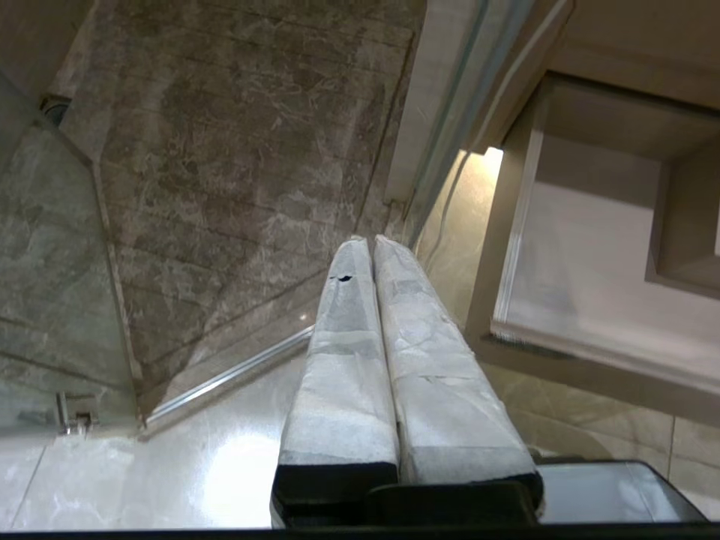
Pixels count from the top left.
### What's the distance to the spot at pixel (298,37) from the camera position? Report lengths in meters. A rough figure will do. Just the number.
1.12

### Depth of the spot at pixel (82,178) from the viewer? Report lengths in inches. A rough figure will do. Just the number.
35

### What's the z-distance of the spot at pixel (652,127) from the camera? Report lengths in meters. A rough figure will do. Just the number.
0.76

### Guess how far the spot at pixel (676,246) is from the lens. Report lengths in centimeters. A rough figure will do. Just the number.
74

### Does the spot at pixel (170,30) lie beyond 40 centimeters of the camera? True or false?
True.

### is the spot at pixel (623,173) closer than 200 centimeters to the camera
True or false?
True.

